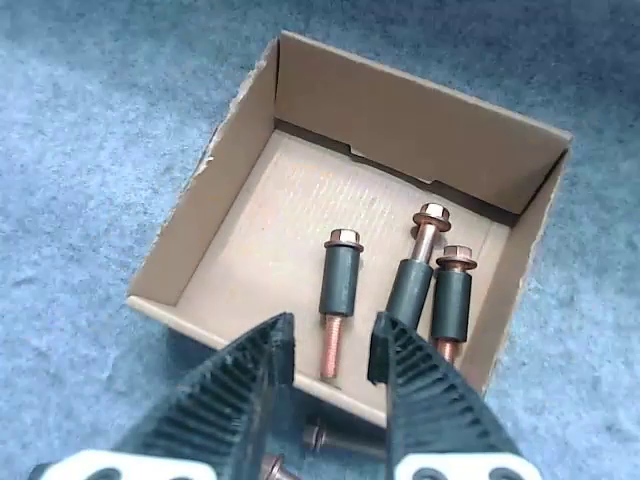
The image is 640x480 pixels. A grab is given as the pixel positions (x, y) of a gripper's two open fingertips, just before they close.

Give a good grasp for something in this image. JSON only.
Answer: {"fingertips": [[349, 225], [353, 389]]}

